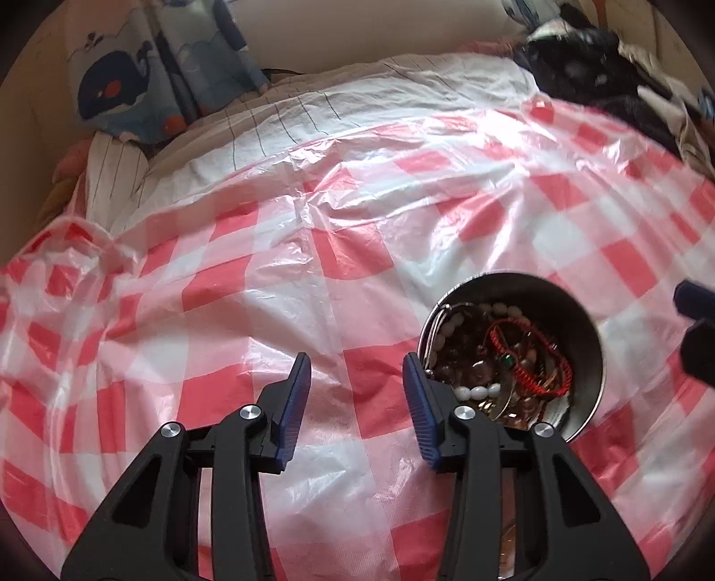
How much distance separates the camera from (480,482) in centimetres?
4.7

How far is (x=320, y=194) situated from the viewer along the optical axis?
0.855 ft

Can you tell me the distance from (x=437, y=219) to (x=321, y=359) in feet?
0.48

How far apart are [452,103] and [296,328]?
0.54 m

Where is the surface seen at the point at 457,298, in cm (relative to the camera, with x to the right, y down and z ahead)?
(5.4, 0.4, 13.8)

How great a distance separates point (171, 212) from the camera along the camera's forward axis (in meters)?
0.29

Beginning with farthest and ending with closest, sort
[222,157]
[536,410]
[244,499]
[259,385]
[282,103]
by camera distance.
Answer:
[282,103]
[222,157]
[259,385]
[536,410]
[244,499]

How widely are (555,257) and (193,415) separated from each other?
0.27m

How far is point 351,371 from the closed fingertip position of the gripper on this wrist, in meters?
0.03

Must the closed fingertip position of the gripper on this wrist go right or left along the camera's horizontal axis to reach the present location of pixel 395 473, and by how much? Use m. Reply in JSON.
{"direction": "right", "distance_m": 0.021}

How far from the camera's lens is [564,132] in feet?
1.00

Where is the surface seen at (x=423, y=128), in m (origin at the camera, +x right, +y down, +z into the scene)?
(0.100, -0.241, 0.347)

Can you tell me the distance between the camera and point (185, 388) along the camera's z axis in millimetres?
144

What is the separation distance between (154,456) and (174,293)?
17.1 centimetres

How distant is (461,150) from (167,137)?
713 mm

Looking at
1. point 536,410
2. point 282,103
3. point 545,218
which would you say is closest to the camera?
point 536,410

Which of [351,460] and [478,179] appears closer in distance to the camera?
[351,460]

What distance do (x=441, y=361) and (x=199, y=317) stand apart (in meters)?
0.16

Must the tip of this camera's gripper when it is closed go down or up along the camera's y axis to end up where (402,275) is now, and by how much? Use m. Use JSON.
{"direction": "up", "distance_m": 0.046}

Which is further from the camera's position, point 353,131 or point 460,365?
point 353,131

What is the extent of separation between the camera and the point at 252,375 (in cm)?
14.6

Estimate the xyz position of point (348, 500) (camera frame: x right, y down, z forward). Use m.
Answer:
(-0.004, 0.104, 0.108)

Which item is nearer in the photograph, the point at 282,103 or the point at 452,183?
the point at 452,183

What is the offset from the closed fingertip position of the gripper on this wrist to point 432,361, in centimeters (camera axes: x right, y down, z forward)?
(3.9, 0.1, 0.4)

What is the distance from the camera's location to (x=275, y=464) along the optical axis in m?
0.06

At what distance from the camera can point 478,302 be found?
0.468ft

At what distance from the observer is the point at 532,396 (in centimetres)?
11.2
